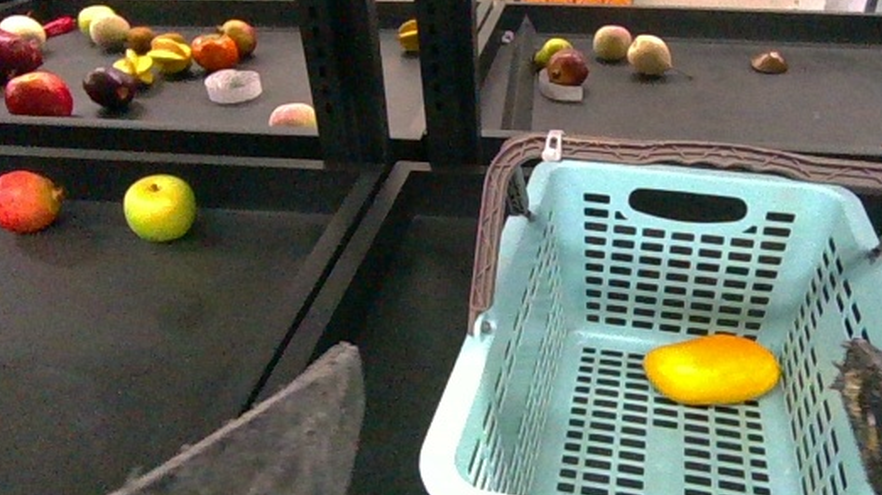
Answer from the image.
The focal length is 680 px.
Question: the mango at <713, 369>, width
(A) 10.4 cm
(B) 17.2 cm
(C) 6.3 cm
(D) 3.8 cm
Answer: C

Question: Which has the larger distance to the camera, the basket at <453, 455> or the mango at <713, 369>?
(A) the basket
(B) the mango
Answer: B

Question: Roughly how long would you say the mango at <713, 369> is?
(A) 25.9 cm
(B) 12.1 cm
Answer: B

